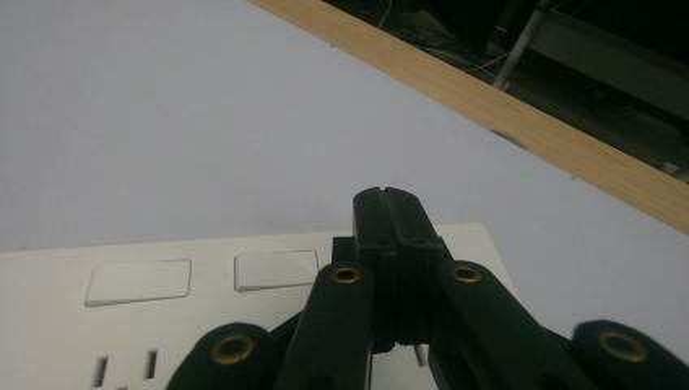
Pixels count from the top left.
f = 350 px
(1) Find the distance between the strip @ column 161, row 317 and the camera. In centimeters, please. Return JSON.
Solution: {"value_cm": 11.2}
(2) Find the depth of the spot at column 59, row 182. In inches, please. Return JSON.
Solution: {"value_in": 6.4}
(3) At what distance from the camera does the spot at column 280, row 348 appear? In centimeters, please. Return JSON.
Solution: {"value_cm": 6.3}
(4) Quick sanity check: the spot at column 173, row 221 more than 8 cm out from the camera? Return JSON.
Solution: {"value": true}
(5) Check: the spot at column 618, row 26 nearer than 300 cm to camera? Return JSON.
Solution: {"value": true}
